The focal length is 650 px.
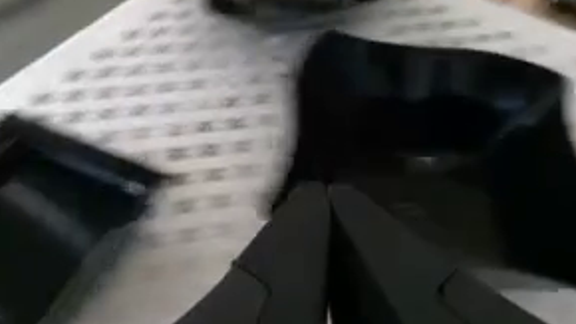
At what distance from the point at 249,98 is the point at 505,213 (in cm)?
10.2

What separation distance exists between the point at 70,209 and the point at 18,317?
36 millimetres

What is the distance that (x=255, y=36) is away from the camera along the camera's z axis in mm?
269

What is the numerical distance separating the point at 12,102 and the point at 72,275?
87 mm

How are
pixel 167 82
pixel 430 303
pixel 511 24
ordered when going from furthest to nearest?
pixel 511 24, pixel 167 82, pixel 430 303

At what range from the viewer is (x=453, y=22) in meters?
0.28

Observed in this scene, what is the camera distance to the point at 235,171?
22.0 cm

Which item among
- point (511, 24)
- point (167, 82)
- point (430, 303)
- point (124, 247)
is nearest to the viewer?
point (430, 303)

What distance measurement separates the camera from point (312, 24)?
0.27m

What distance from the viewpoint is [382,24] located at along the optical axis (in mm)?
273

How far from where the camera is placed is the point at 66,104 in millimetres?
234

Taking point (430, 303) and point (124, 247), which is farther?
point (124, 247)

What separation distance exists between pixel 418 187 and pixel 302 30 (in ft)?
0.32

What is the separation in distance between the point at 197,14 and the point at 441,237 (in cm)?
15.1

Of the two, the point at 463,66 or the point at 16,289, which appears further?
the point at 463,66

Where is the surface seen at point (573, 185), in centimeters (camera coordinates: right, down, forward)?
(7.9, 0.6, 18.1)

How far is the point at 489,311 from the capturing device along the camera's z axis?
0.219 feet

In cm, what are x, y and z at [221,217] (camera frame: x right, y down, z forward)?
(-2.1, 1.7, 20.8)

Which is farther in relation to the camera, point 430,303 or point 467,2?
point 467,2

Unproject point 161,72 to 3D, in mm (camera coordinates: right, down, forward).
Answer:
(-50, -35, 250)

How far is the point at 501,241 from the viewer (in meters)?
0.18

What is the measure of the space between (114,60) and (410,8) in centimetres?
13.1

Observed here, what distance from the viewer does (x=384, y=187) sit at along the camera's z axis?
20.4 centimetres
